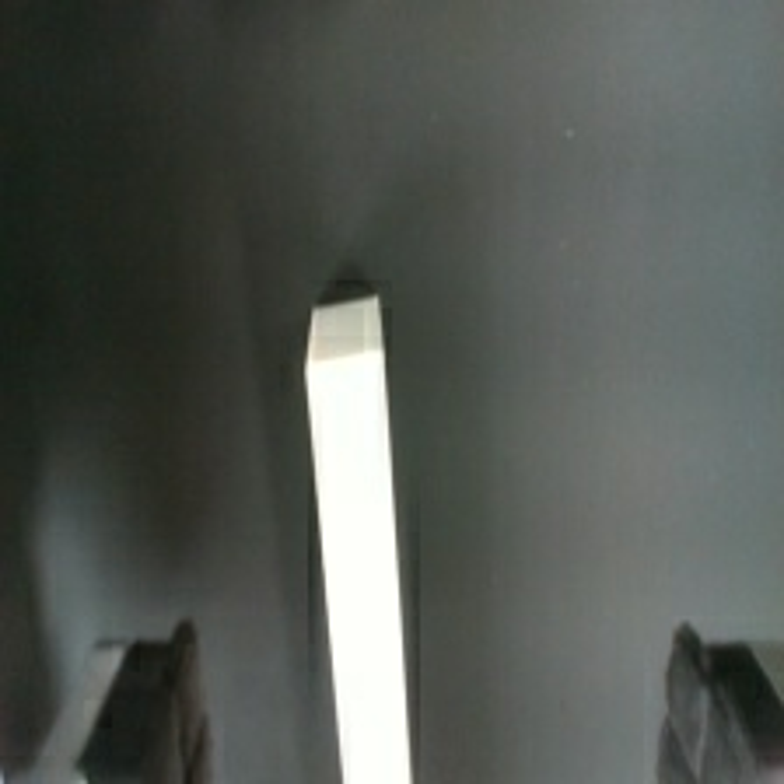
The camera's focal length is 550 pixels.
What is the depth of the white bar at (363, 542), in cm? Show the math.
Physical size: about 2.0 cm
Opposite edges: (323, 545), (392, 540)
Size in pixels = sqrt((392 - 323)^2 + (545 - 540)^2) = 69 px
Depth = focal length * physical size / size in pixels = 550 * 2.0 / 69 = 15.9 cm
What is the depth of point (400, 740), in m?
0.172
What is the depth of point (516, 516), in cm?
19.4
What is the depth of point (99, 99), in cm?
15.6
